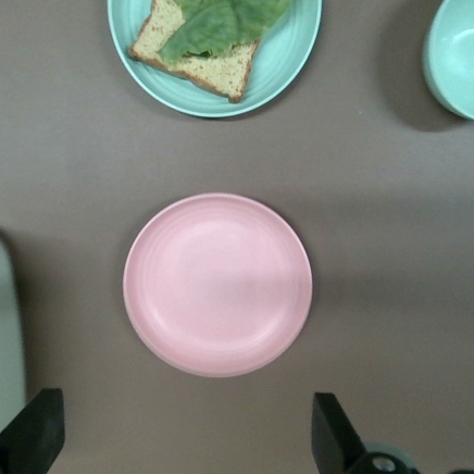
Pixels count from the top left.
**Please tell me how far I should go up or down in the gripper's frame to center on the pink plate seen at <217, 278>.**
up 12 millimeters

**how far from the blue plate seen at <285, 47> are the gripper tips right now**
366 millimeters

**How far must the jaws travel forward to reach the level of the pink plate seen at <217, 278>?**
293 millimeters

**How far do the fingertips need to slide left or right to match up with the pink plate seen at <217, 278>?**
right 13 millimeters

